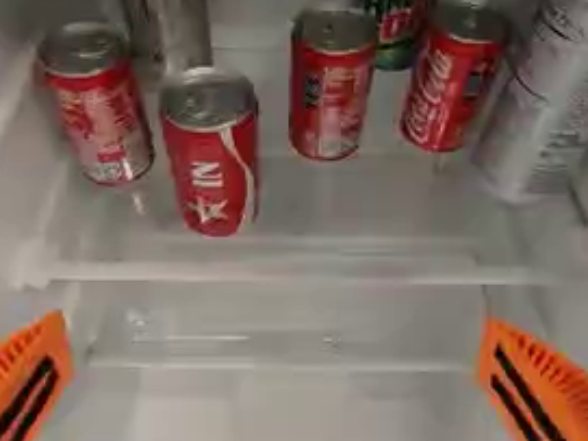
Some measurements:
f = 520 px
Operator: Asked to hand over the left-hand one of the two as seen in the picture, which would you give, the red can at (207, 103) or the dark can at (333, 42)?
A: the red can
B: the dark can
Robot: A
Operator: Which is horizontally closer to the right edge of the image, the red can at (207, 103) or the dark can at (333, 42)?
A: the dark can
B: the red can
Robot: A
